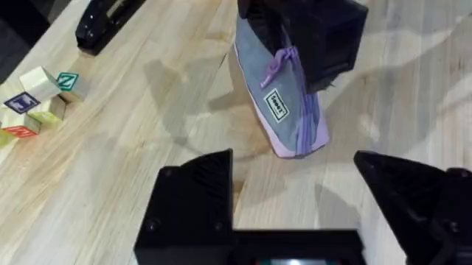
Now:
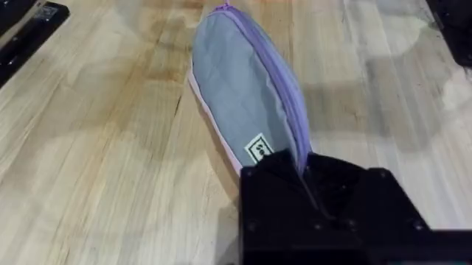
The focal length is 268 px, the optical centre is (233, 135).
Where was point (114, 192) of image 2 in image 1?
[174, 111]
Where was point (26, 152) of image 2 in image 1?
[125, 80]
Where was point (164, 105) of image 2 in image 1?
[214, 58]
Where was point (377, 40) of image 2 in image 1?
[413, 15]
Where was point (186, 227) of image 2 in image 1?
[214, 139]
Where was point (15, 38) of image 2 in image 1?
[122, 4]
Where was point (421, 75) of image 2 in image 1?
[446, 51]
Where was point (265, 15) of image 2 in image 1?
out of view
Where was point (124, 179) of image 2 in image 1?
[180, 104]
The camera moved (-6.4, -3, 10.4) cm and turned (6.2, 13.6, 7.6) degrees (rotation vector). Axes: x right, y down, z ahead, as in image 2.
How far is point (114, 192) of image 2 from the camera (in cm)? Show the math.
In image 1: (174, 111)
Lens distortion: small
With the camera's turn undone = (174, 111) rotated by (-6.2, -13.6, -7.6) degrees = (102, 152)
Disparity in y = 152 − 192 = -40 px
Pixels from centre = 152 − 135 = 17 px
Depth = (focal length × move down − pixels from centre × move ahead) / disparity = (268 × (-3) − 17 × 10.4) / (-40) = (-804 − 176.8) / (-40) = -980.8 / (-40) = 24.5 cm
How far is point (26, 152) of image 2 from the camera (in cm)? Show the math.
In image 1: (125, 80)
Lens distortion: small
With the camera's turn undone = (125, 80) rotated by (-6.2, -13.6, -7.6) degrees = (38, 125)
Disparity in y = 125 − 152 = -27 px
Pixels from centre = 125 − 135 = -10 px
Depth = (focal length × move down − pixels from centre × move ahead) / disparity = (268 × (-3) − (-10) × 10.4) / (-27) = (-804 − (-104)) / (-27) = -700 / (-27) = 25.9 cm
